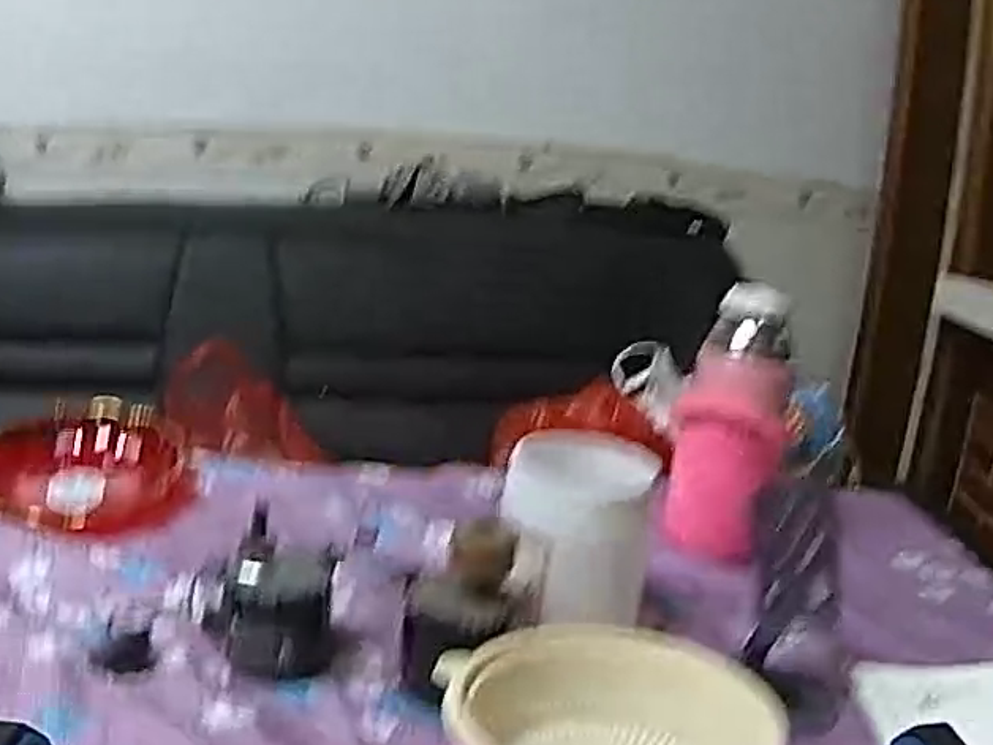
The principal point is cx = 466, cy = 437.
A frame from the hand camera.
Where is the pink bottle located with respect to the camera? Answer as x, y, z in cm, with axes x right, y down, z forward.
17.2, -1.8, 62.6

